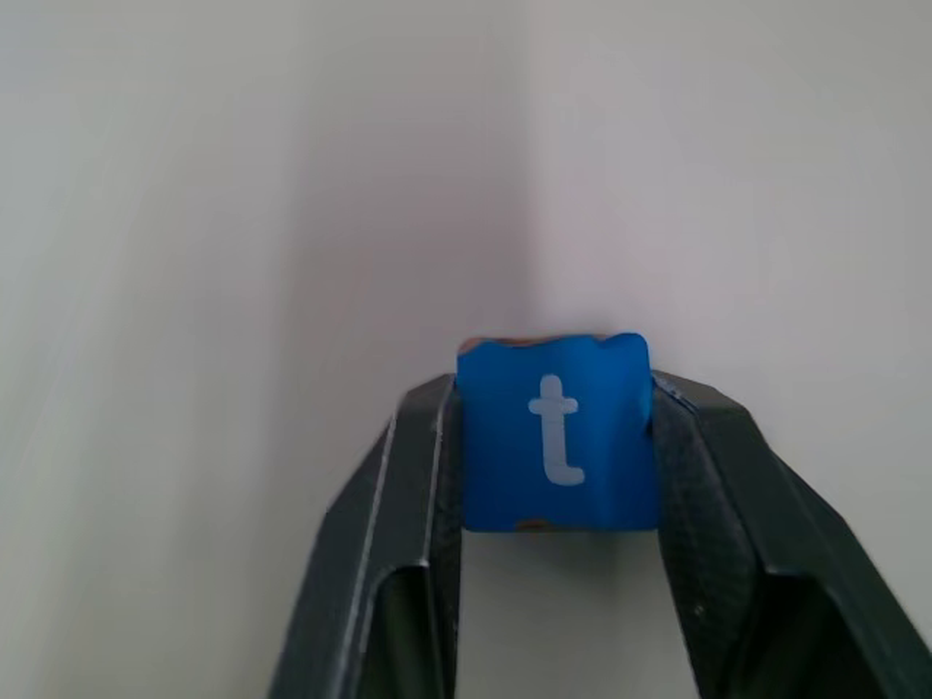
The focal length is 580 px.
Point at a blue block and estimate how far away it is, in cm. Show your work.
Location: (558, 450)
Edge pixels: (553, 340), (561, 527)
Size in the image = sqrt((561 - 553)^2 + (527 - 340)^2) = 187 px
True size: about 3.1 cm
Depth = focal length * true size / size in the image = 580 * 3.1 / 187 = 9.6 cm
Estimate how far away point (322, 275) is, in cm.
10.9
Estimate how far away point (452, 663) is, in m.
0.070
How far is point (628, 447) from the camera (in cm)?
9.2
